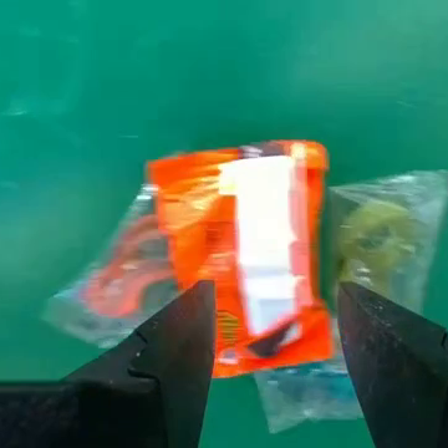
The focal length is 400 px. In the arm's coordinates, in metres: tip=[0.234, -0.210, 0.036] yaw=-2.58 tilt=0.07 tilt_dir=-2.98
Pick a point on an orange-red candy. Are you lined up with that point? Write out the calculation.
Orange-red candy: at (244, 254)
Where the gripper would land: (273, 278)
Offset right in the image ≈ -0.007 m
Offset up in the image ≈ 0.007 m
Image right, in the arm's axes = (cos(yaw), sin(yaw)) = (cos(-2.58), sin(-2.58)) = (-0.846, -0.533)
Image up, in the arm's axes = (-sin(yaw), cos(yaw)) = (0.533, -0.846)
Move = offset right * image right + offset up * image up = -0.007 * (-0.846, -0.533) + 0.007 * (0.533, -0.846) = (0.010, -0.002) m
New position = tip + move = (0.234, -0.210) + (0.010, -0.002) = (0.244, -0.212) m
Distance to move = sqrt(0.010^2 + (-0.002)^2) = 0.010 m
Lined up (within 0.02 m)? 0.010 < 0.02, so yes
